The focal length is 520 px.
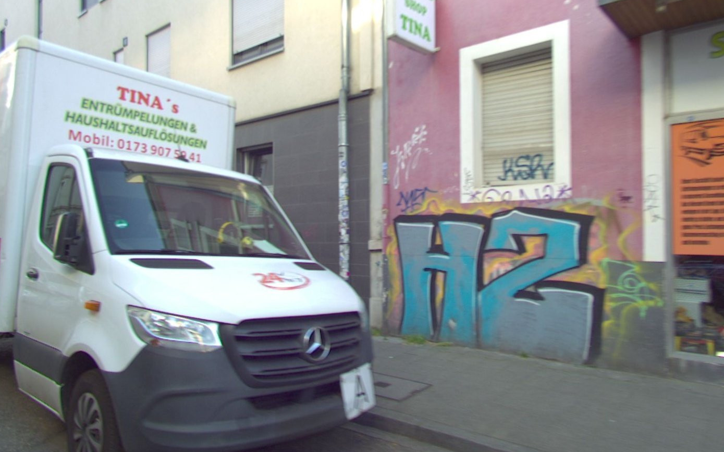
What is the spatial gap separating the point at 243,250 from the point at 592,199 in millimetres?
3572

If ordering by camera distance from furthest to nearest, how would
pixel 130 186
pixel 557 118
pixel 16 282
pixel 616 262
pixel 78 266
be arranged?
1. pixel 557 118
2. pixel 616 262
3. pixel 130 186
4. pixel 16 282
5. pixel 78 266

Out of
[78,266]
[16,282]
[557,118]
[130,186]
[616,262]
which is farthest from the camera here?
[557,118]

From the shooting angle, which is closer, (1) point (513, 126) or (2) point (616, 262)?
(2) point (616, 262)

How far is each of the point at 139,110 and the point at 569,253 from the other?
4.50m

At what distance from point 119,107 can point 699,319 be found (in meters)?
5.66

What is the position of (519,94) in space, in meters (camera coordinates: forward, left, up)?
(6.13, -1.84, 1.50)

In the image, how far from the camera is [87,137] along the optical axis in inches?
177

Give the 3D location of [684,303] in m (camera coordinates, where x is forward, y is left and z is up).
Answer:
(4.92, -2.99, -0.70)

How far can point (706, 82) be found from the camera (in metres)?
4.78

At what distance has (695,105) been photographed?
4831mm

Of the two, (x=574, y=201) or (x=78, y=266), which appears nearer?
(x=78, y=266)

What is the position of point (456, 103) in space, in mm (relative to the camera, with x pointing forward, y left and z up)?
(6342, -1140, 1444)

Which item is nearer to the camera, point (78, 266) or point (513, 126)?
point (78, 266)

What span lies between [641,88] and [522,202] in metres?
1.56

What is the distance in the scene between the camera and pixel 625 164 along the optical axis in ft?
16.9

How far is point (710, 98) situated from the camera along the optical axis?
4741 millimetres

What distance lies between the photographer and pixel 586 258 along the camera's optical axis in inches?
213

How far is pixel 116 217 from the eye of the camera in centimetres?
337

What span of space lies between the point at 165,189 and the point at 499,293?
377cm

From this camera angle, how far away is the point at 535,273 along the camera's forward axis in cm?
570

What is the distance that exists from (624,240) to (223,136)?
421cm

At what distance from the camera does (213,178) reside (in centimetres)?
424
